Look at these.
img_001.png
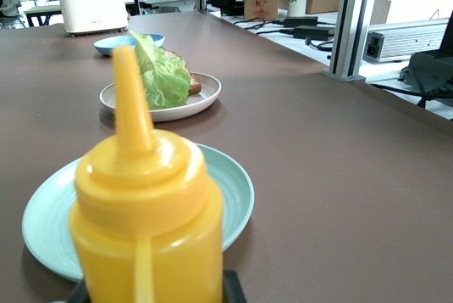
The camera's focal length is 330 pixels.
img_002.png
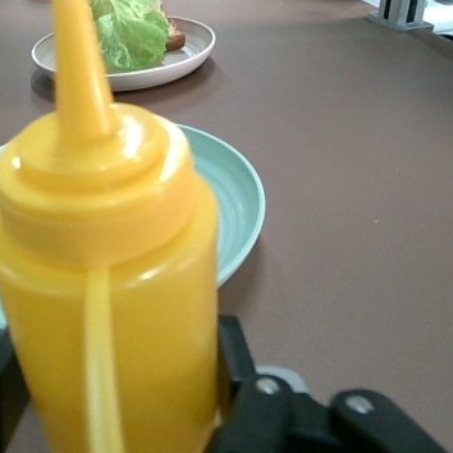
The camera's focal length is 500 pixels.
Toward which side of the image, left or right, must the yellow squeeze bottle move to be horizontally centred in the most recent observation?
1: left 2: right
2
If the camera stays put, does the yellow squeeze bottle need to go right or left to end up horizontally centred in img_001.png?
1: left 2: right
2
